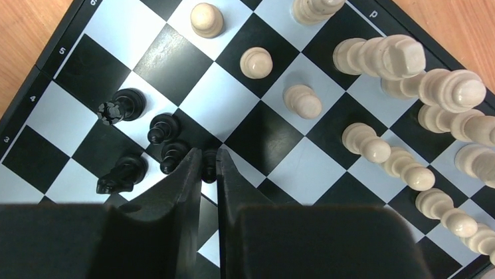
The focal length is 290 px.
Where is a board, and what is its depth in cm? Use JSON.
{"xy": [165, 60], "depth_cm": 15.1}
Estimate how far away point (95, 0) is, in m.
0.147
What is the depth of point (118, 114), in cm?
13.4
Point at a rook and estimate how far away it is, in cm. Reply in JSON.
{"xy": [121, 104], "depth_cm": 13.9}
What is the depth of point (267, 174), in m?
0.162
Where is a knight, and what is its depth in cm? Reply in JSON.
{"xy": [121, 176], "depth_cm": 14.6}
